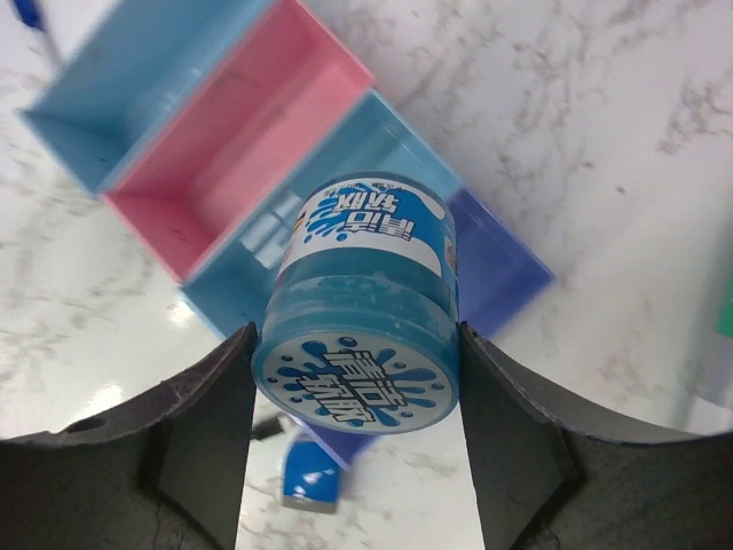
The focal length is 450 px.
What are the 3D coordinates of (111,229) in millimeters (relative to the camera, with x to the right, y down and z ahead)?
(-203, -37, 356)

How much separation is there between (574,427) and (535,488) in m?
0.017

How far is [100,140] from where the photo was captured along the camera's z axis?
12.95 inches

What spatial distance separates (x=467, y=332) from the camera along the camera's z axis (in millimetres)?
135

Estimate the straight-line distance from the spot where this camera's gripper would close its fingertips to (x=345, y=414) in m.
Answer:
0.026

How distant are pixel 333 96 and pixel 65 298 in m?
0.274

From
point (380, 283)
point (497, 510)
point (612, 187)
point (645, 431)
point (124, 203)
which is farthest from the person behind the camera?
point (612, 187)

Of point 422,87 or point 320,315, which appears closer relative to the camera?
point 320,315

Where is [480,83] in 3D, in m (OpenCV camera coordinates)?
(0.080, -0.133, 0.308)

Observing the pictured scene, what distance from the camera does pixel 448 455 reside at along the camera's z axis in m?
0.336

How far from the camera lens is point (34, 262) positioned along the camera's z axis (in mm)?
369

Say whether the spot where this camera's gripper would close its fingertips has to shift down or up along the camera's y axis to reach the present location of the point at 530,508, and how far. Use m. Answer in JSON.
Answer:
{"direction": "down", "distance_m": 0.021}

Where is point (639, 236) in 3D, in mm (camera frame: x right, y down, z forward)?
(187, -27, 303)

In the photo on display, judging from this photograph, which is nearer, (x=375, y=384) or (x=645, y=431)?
(x=645, y=431)

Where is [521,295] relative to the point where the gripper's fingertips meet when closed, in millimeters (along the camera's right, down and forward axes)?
(92, -10, 107)

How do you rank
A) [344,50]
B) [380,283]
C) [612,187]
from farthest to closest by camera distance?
[612,187]
[344,50]
[380,283]

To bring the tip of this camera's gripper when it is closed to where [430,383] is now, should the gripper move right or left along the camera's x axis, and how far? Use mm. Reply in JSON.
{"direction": "right", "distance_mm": 21}

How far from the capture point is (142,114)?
0.341 m

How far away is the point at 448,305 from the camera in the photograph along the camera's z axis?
0.451ft

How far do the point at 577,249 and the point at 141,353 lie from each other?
1.129 feet

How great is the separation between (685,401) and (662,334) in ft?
0.166

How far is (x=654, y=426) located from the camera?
0.071 metres

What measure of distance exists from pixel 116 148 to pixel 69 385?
0.203 m

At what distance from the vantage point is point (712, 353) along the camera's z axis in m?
0.275

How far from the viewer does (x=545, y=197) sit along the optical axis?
309 millimetres

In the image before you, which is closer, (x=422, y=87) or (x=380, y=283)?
(x=380, y=283)

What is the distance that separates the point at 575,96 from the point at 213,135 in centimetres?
25.0
